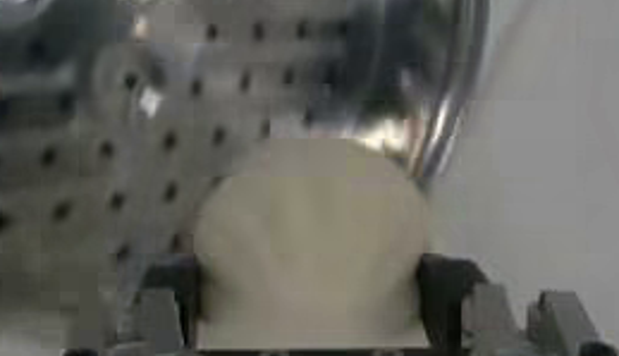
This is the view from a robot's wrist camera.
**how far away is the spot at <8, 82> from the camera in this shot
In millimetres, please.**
315

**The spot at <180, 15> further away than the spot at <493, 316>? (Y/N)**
Y

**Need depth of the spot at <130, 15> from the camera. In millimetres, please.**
337

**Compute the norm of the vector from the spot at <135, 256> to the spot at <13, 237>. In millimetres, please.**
53

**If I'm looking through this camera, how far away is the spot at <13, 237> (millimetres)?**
324

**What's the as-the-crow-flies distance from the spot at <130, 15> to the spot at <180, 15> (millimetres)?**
23

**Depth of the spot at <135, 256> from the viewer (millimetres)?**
350

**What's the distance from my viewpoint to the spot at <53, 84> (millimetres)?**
324

